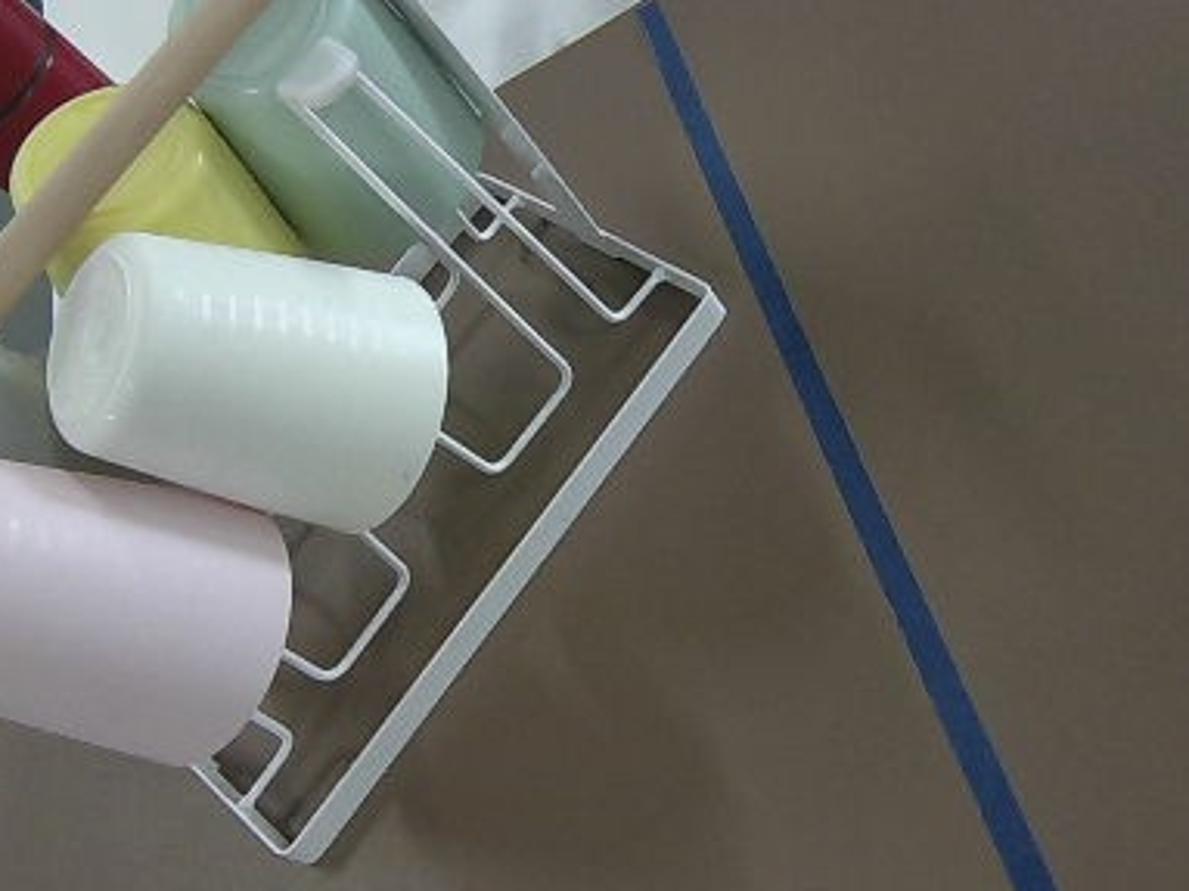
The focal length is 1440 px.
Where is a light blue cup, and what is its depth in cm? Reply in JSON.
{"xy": [324, 17], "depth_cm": 39.0}
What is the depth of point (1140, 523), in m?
0.394
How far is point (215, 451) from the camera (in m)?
0.369
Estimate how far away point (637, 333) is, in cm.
49.0
